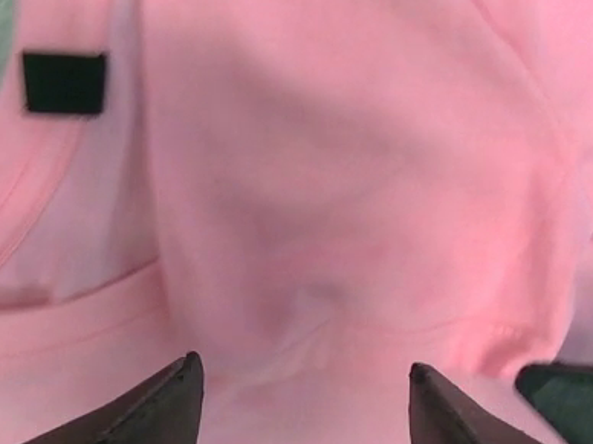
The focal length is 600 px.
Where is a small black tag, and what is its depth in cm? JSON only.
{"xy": [63, 84], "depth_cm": 15.3}
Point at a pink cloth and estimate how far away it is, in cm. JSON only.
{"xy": [474, 154], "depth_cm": 21.7}
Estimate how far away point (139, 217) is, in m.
0.18
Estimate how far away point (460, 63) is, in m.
0.20
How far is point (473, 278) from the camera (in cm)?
24.1
